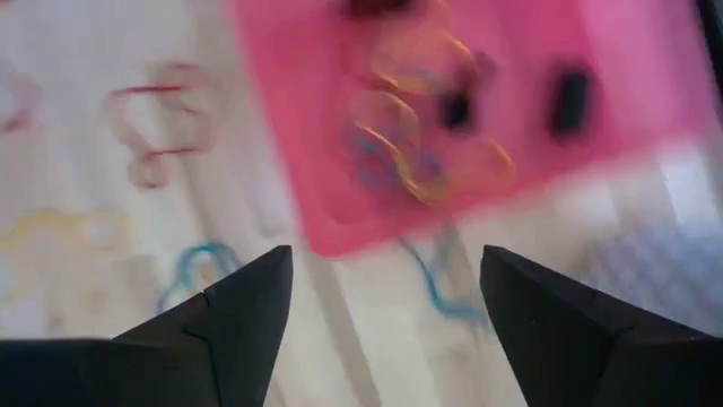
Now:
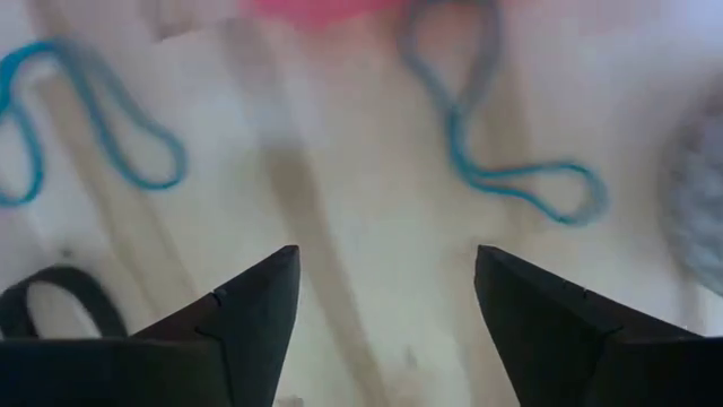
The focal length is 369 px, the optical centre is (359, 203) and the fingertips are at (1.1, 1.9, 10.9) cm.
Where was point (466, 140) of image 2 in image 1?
[439, 284]
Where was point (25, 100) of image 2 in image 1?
[192, 275]
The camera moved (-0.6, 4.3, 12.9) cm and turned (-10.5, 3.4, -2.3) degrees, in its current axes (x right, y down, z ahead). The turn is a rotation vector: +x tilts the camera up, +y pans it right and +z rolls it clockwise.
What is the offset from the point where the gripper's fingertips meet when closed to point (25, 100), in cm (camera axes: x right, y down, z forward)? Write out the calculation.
Same point in image 1: (192, 275)
Lens distortion: small
With the camera's turn undone = (192, 275) rotated by (10.5, -3.4, 2.3) degrees = (167, 200)
Disparity in x = 167 − 25 = 142 px
Pixels from centre = 167 − 359 = -192 px
Depth = (focal length × move right − pixels from centre × move ahead) / disparity = (369 × (-0.6) − (-192) × 12.9) / 142 = (-221.4 − (-2476.8)) / 142 = 2255.4 / 142 = 15.9 cm
Right of the camera ≈ -14.6 cm
Down from the camera ≈ -4.5 cm
From the fingertips = (right, down, depth) − fingertips = (-14.6, -4.5, 15.9) − (1.1, 1.9, 10.9) = (-15.7, -6.4, 5.0) cm
Would closing now pinch that exact spot? no
